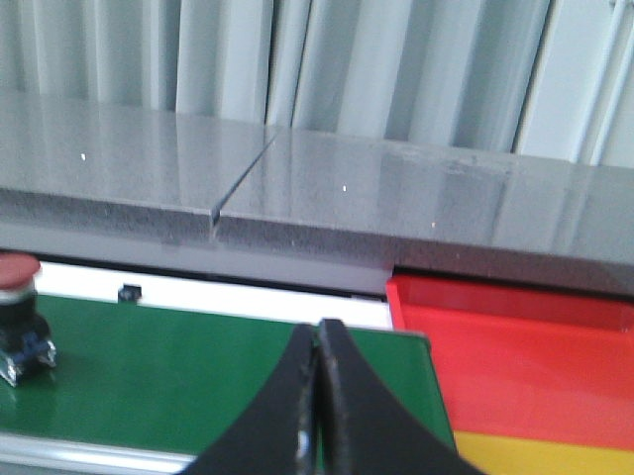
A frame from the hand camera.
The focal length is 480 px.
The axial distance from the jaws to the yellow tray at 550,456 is 17.6 cm.
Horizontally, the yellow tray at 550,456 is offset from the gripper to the right.
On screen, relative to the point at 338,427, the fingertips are higher.
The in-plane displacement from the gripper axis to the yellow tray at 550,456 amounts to 17.1 cm to the right and 21.3 cm down.
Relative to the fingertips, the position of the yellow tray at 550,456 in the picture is lower.
